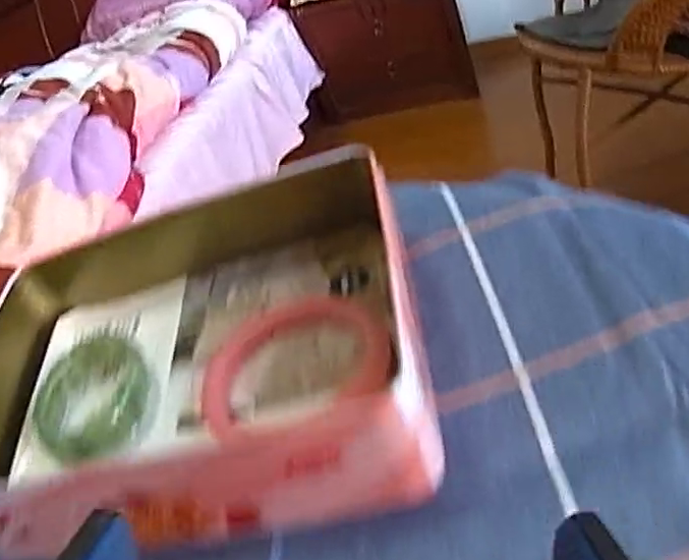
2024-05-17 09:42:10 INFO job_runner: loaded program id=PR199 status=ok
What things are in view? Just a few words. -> Tin, two rings, tablecloth, bed, chair, cabinet
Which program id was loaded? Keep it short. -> Program PR199
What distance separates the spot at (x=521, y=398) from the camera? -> Approximately 0.201 m
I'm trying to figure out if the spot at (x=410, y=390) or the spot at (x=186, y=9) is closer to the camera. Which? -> The spot at (x=410, y=390)
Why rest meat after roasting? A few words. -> To let the juices redistribute
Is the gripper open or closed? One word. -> Open
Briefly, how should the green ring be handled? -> Grip its rim gently; don't drop it
